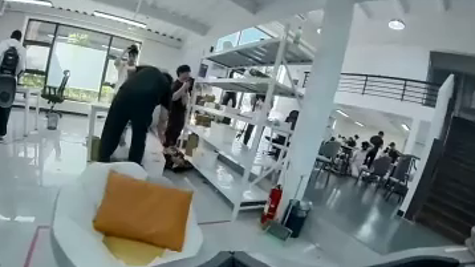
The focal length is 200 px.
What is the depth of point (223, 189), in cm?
233.6
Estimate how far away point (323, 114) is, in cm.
192.7
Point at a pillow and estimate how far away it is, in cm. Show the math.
Pixel: (142, 209)
Opposite edges: (135, 242), (150, 182)
Apparent size = sqrt((150 - 135)^2 + (242 - 182)^2) = 62 px
Actual size: about 35.0 cm
Distance = focal length * actual size / apparent size = 200 * 35.0 / 62 = 112.9 cm
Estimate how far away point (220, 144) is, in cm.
254.3
